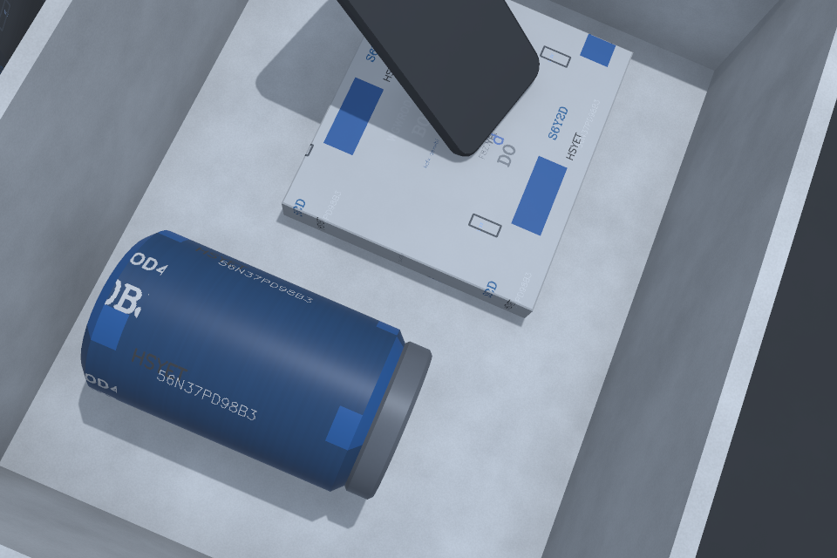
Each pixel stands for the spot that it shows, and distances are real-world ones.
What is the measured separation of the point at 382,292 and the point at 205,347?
0.420 feet

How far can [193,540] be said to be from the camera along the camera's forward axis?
435mm

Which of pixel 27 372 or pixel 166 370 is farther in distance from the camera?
pixel 27 372

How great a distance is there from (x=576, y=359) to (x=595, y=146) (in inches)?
4.88

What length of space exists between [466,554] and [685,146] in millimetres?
277

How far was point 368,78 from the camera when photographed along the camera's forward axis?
1.577 feet

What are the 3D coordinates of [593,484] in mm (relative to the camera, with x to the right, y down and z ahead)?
(87, 102, 413)

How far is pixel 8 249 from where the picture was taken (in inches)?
13.82

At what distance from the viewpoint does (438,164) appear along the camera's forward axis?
0.47 meters

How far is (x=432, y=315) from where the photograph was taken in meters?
0.47

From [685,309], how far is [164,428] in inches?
10.81

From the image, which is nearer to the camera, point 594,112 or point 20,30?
point 20,30

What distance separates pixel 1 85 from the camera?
1.012 ft

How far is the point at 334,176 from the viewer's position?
1.525 feet

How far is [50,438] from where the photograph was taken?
17.31 inches

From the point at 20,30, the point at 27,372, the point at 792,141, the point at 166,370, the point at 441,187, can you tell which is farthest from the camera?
the point at 441,187

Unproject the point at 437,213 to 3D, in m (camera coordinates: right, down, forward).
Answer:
(0.010, -0.037, 0.465)
